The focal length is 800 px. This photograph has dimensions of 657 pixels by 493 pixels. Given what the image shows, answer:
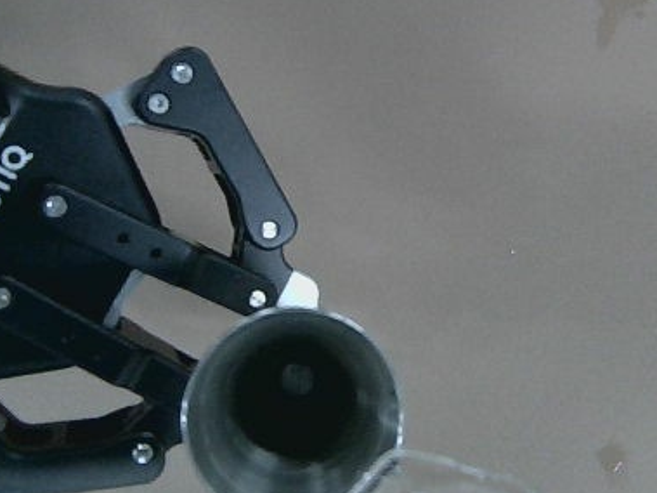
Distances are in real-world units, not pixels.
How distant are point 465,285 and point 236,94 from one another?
140 mm

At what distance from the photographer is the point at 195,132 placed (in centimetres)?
20.4

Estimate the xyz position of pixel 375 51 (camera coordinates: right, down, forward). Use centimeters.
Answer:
(2.2, -9.3, 37.5)

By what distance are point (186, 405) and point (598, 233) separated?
24.2 cm

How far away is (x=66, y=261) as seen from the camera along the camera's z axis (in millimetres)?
195

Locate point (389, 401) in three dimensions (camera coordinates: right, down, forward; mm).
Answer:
(14, 36, 187)

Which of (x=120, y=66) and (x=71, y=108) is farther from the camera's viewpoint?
(x=120, y=66)

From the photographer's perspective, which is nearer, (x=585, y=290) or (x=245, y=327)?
(x=245, y=327)

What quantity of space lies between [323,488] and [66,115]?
0.344 feet

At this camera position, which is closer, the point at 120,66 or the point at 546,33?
the point at 546,33

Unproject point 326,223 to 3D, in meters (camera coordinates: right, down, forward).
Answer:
(-0.001, -0.011, 0.370)

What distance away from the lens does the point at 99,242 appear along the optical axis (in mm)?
194

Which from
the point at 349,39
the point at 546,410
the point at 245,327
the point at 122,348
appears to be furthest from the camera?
the point at 349,39

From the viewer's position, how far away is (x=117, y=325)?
20.6cm

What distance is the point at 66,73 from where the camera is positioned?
1.288ft

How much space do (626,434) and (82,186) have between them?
0.26 meters

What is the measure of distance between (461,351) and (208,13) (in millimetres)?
201

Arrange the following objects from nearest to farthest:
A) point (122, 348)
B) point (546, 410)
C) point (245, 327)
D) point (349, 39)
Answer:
point (245, 327) < point (122, 348) < point (546, 410) < point (349, 39)

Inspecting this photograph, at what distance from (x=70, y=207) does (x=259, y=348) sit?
5.5 centimetres

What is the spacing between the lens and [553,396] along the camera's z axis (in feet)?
1.15

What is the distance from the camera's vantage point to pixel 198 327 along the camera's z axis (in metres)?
0.37

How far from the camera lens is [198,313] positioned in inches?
14.68

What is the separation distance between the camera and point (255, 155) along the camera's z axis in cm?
20.5
